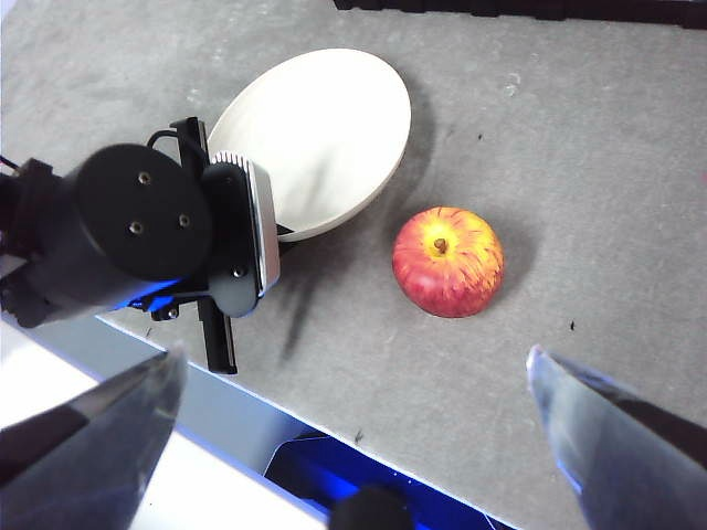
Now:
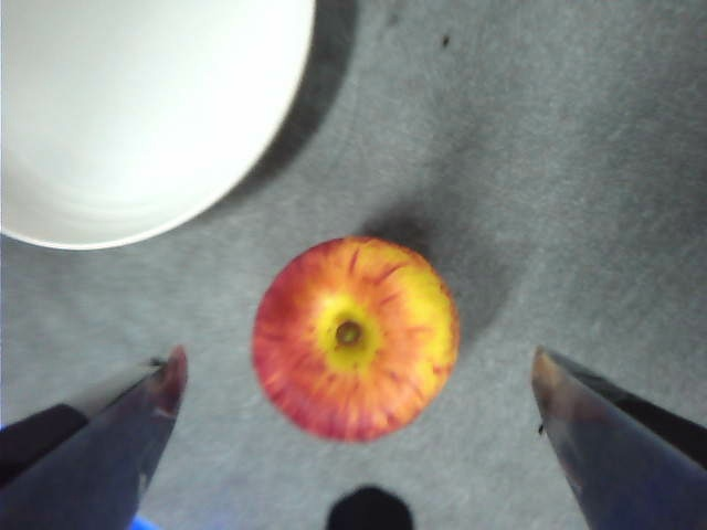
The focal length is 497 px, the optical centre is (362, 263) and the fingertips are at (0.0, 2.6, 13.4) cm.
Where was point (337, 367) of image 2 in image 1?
[436, 258]
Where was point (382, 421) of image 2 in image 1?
[462, 276]
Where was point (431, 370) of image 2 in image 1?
[483, 249]
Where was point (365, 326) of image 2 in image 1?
[448, 238]
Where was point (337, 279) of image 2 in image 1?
[432, 219]
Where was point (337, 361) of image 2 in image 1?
[436, 255]
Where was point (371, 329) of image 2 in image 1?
[452, 238]
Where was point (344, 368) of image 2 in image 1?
[439, 258]
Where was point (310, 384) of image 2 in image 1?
[424, 265]
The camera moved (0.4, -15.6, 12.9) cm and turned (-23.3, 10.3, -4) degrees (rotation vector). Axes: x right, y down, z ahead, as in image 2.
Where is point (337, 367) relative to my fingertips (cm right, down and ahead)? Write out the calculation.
Same point in image 1: (436, 258)
Lens distortion: small
Corrected for the turn = (436, 258) rotated by (23.3, -10.3, 4) degrees = (355, 46)
Parallax in y = 46 - 367 = -321 px
Pixels from centre = 46 - 263 = -217 px
Depth = (focal length × move down - pixels from centre × move ahead) / parallax = (497 × (-15.6) - (-217) × 12.9) / (-321) = (-7753.2 - (-2799.3)) / (-321) = -4953.9 / (-321) = 15.4 cm
Right of the camera = (x - centre x) × depth / focal length = (337 - 362) × 15.4 / 497 = -0.8 cm
Down from the camera = (y - centre y) × depth / focal length = (367 - 263) × 15.4 / 497 = 3.2 cm
Offset = (right, down, depth) - fingertips = (-0.8, 3.2, 15.4) - (0.0, 2.6, 13.4) = (-0.8, 0.6, 2.0) cm
Between the fingers? no
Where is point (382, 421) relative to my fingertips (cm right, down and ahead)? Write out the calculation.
Same point in image 1: (462, 276)
Lens distortion: small
Corrected for the turn = (462, 276) rotated by (23.3, -10.3, 4) degrees = (380, 70)
Parallax in y = 70 - 421 = -351 px
Pixels from centre = 70 - 263 = -193 px
Depth = (focal length × move down - pixels from centre × move ahead) / parallax = (497 × (-15.6) - (-193) × 12.9) / (-351) = (-7753.2 - (-2489.7)) / (-351) = -5263.5 / (-351) = 15.0 cm
Right of the camera = (x - centre x) × depth / focal length = (382 - 362) × 15.0 / 497 = 0.6 cm
Down from the camera = (y - centre y) × depth / focal length = (421 - 263) × 15.0 / 497 = 4.8 cm
Offset = (right, down, depth) - fingertips = (0.6, 4.8, 15.0) - (0.0, 2.6, 13.4) = (0.6, 2.2, 1.6) cm
Between the fingers? no
